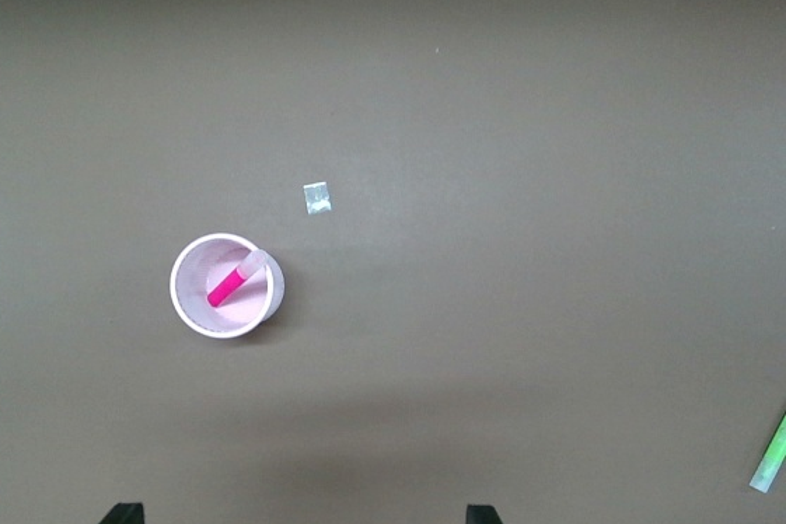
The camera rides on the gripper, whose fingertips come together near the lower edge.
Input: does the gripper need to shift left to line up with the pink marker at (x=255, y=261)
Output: Yes.
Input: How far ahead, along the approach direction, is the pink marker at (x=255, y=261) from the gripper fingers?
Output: About 35.4 centimeters.
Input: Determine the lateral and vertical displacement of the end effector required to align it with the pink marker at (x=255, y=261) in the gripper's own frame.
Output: 7.1 centimeters left and 7.7 centimeters up.
